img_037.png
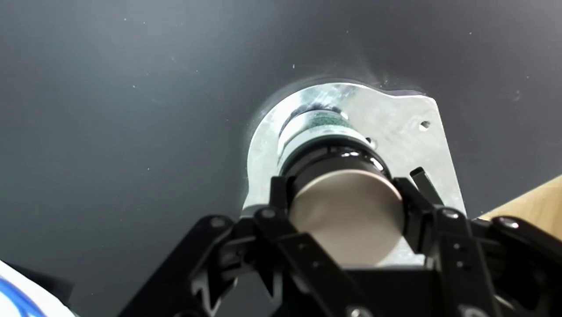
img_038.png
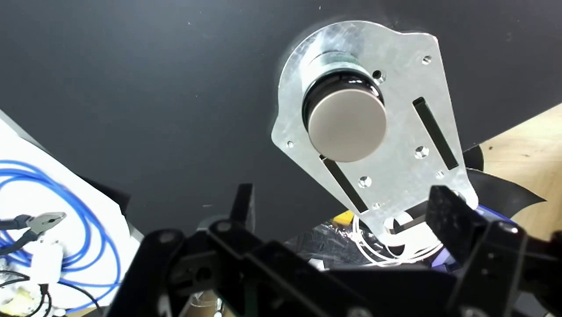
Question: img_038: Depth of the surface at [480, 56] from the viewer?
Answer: 12.7 inches

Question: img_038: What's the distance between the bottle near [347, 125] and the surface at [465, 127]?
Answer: 8.3 inches

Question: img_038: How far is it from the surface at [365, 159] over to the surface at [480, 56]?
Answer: 6.0 inches

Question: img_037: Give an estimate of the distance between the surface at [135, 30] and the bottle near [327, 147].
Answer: 7.2 inches

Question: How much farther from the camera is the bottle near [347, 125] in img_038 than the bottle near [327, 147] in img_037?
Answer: 1.9 inches

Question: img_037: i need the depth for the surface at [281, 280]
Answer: 4.0 inches

